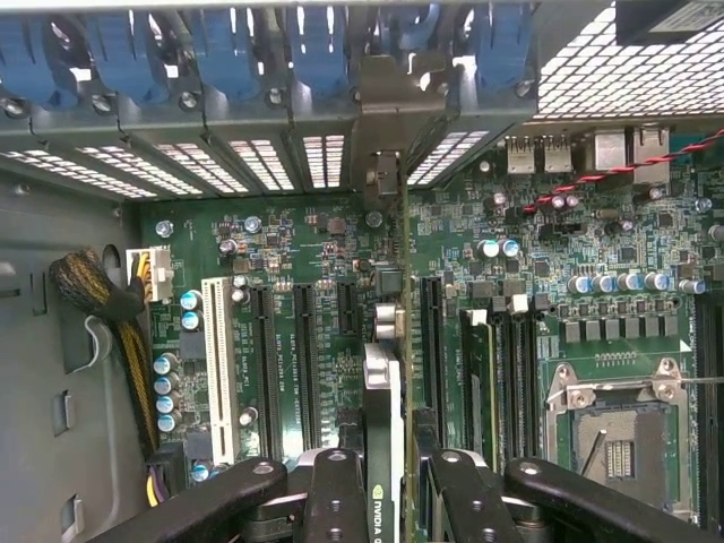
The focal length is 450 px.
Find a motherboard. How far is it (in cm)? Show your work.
Pixel: (559, 342)
Opposite edges: (157, 302), (711, 340)
Size in pixels = √((711 - 157)² + (340 - 302)²) = 555 px
Actual size ≈ 28.1 cm
Depth = focal length × actual size / size in pixels = 450 × 28.1 / 555 = 22.8 cm
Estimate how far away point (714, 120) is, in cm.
19.6
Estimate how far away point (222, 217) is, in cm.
21.5
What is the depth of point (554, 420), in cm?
22.6
